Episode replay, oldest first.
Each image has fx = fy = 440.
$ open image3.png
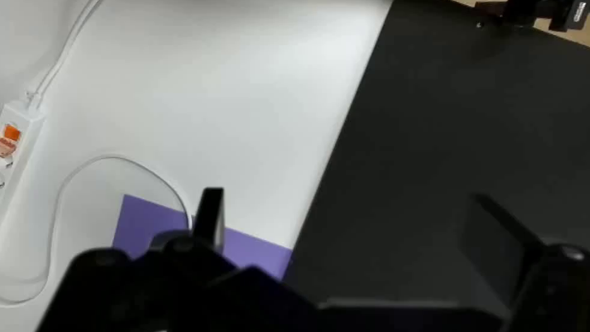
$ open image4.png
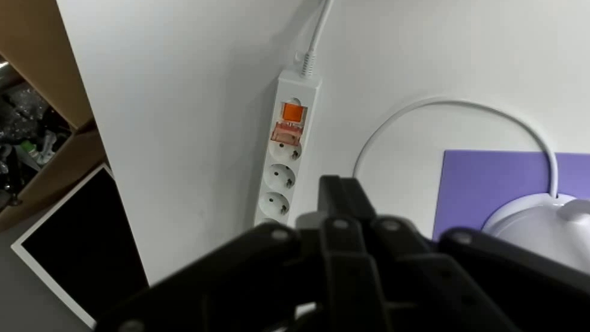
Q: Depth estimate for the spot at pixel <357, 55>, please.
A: 50.1 cm
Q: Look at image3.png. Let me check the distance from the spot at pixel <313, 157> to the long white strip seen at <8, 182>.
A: 48.1 cm
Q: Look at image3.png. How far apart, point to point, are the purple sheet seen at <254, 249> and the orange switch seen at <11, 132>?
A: 41.4 cm
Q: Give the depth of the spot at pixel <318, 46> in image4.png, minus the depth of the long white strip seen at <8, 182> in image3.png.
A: -16.3 cm
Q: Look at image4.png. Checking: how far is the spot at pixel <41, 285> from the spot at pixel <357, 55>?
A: 116.9 cm
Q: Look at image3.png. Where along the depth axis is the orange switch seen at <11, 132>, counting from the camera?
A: 62.5 cm
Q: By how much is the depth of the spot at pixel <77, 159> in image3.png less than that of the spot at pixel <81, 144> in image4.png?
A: 31.4 cm
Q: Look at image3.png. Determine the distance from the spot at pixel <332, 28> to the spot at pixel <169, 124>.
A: 27.5 cm
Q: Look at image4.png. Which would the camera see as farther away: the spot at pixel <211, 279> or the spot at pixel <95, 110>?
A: the spot at pixel <95, 110>
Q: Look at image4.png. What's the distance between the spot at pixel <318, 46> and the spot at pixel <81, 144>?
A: 72.1 cm
